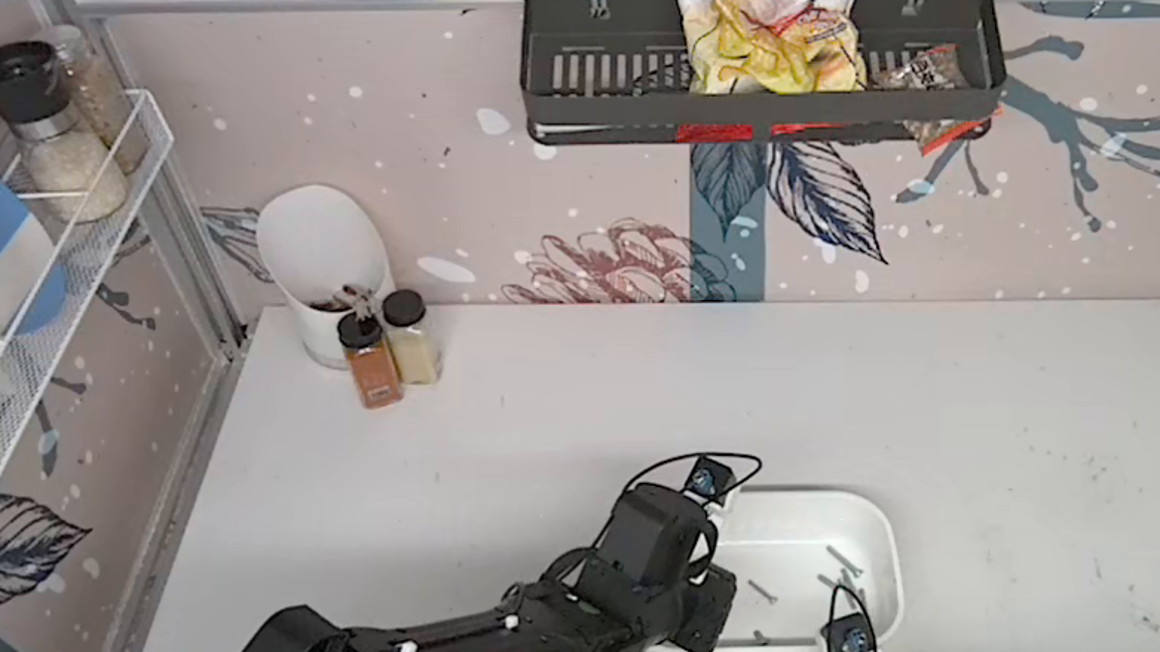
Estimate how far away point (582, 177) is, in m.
1.162
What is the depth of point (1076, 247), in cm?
123.0
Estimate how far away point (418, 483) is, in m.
1.103
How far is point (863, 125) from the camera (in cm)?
93.1
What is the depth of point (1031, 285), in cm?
126.1
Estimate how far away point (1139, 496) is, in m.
1.082
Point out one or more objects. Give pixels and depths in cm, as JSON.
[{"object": "yellow spice bottle", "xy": [409, 333], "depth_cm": 112.2}, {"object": "brown spice bottle", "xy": [378, 379], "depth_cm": 112.9}, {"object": "white utensil holder cup", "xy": [321, 247], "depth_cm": 112.9}]
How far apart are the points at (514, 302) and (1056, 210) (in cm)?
62.5
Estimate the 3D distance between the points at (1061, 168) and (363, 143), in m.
0.739
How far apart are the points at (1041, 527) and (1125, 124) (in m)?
0.433
